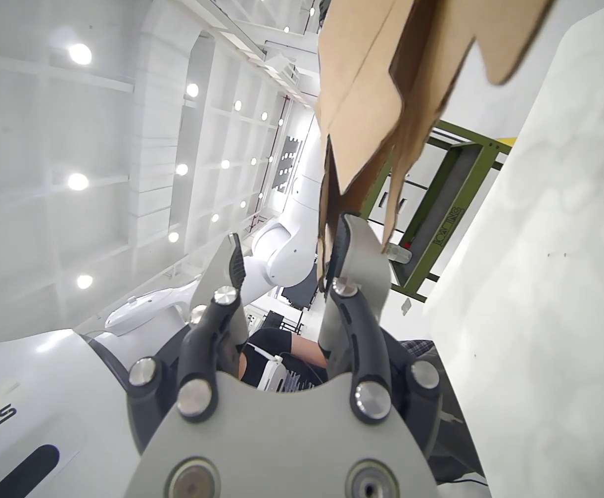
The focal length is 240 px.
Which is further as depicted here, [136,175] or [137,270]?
[137,270]

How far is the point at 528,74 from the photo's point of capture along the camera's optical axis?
1.295 m

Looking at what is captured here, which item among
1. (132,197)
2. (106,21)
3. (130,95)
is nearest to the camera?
(106,21)

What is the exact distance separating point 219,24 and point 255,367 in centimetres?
500.5

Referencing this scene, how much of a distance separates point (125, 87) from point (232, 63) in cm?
230.3

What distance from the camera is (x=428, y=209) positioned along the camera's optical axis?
3.677ft

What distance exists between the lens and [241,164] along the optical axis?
233.53 inches

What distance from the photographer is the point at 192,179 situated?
466.2 cm

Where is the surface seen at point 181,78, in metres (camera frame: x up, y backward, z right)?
(2.830, -3.618, -2.015)

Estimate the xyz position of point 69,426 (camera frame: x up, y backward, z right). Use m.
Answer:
(-0.174, -0.208, -0.226)

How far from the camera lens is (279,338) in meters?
0.863

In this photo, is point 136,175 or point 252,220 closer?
point 136,175

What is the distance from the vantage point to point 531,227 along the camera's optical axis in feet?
1.067

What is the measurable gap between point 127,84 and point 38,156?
1586 millimetres

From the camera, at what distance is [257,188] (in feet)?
22.391

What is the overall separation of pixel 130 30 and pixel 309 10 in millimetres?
4319

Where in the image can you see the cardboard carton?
(362,82)

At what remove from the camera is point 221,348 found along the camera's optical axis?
75mm
